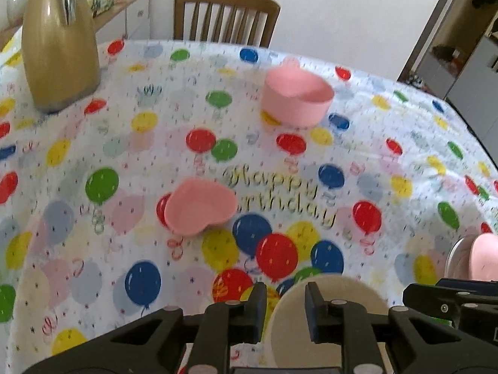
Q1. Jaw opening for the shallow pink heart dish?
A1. 7.9 centimetres

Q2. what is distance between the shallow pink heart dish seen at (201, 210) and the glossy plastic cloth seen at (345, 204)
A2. 18.3 centimetres

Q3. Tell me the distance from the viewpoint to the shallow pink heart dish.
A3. 28.1 centimetres

